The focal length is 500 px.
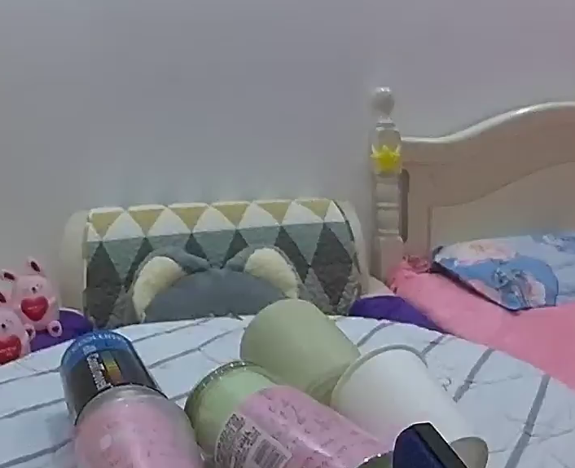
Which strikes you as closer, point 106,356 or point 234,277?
point 106,356

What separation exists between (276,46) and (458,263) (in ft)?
2.436

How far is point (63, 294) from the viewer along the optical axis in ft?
3.660

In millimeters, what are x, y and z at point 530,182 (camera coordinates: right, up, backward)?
(788, 177, -1477)

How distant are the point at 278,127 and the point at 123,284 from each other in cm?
58.5

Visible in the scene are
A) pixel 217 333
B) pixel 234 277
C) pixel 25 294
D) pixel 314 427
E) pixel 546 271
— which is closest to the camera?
pixel 314 427

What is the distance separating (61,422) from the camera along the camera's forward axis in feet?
1.065

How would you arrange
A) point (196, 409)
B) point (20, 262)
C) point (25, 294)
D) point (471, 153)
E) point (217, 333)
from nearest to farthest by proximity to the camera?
point (196, 409) < point (217, 333) < point (25, 294) < point (20, 262) < point (471, 153)

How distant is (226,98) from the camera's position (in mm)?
1303

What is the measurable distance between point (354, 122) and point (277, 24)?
33.9cm

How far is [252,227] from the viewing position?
1.214 m

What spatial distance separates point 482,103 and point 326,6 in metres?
0.550

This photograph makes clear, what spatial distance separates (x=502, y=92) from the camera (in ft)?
4.746

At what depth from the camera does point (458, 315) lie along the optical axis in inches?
41.43

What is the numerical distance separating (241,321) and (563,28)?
1.602m

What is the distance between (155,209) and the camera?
1.237 metres

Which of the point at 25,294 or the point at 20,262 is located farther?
the point at 20,262

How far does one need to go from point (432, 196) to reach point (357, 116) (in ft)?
1.026

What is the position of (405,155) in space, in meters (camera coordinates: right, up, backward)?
(0.331, 0.219, -1.364)

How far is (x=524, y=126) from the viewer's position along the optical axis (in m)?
1.436

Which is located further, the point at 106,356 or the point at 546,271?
the point at 546,271

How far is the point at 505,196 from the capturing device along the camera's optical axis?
1.464 metres

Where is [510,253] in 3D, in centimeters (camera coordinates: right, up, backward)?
(61.7, -3.9, -128.6)
